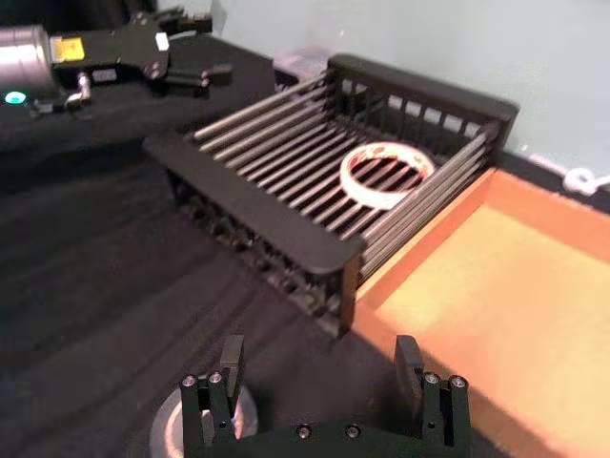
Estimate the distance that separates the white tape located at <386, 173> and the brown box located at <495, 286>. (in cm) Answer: Approximately 15.9 cm.
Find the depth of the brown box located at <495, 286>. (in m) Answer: Approximately 0.298 m.
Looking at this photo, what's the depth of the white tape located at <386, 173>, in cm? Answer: Approximately 39.5 cm.
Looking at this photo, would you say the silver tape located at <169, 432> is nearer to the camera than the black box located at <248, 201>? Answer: Yes.
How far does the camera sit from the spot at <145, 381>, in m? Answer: Approximately 0.257 m.
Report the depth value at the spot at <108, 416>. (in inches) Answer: Approximately 9.5 in.
